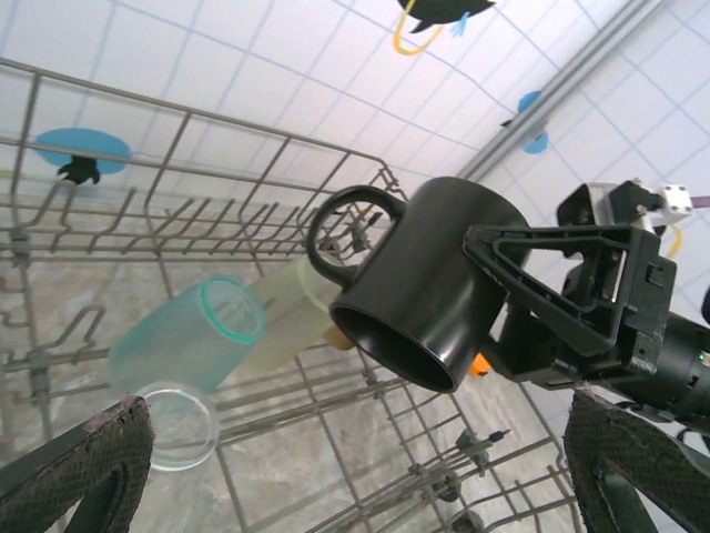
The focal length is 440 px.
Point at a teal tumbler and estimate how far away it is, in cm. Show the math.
Pixel: (188, 340)
Endpoints: (153, 312), (221, 380)
Size in pixels = √((221 - 153)² + (380 - 312)²) = 96 px
Physical size ≈ 6.6 cm
Distance from the camera = focal length · physical size / size in pixels = 440 · 6.6 / 96 = 30.2 cm
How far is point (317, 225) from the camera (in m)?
0.259
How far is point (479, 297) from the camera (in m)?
0.218
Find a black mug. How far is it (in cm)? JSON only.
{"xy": [426, 283], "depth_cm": 21.4}
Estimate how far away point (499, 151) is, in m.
0.796
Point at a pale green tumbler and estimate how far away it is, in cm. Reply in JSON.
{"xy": [283, 323], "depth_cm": 34.5}
